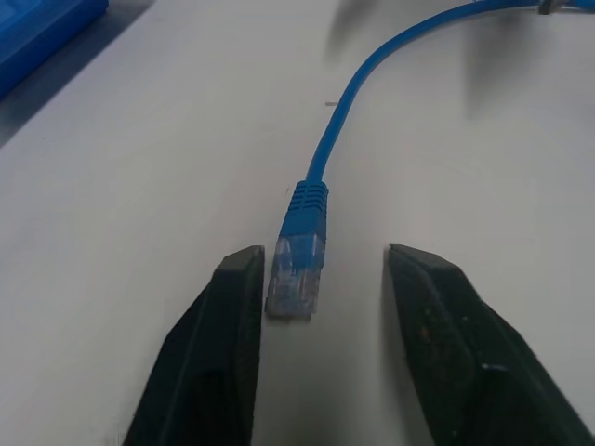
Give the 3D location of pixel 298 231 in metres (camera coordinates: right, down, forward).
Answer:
(0.000, 0.002, 0.096)

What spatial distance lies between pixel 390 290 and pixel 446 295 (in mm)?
26

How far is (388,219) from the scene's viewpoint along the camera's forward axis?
10.8cm

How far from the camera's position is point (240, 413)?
0.07 meters

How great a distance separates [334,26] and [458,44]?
0.05 m

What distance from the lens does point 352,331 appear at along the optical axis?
0.09 m

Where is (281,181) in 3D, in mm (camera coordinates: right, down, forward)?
(-5, -14, 116)

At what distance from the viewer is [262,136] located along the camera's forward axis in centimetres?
12.9

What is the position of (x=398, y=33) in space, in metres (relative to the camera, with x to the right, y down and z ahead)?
(0.044, -0.083, 0.159)

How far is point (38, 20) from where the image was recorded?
0.539ft

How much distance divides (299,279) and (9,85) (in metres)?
0.17

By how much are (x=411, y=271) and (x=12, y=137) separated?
166mm

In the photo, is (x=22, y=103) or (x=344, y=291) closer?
(x=344, y=291)

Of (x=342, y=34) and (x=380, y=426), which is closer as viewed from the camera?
(x=380, y=426)

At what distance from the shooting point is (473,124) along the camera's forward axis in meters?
0.13

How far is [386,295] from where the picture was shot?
95mm

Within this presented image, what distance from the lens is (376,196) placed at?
112 mm

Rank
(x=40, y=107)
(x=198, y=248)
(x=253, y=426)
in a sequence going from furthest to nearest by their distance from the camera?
(x=40, y=107) > (x=198, y=248) > (x=253, y=426)

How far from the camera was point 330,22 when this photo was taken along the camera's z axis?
167mm

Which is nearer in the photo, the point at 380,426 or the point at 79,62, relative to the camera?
the point at 380,426

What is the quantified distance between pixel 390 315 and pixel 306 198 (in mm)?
39

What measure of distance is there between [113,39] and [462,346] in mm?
211

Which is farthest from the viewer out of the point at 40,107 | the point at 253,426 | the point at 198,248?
the point at 40,107
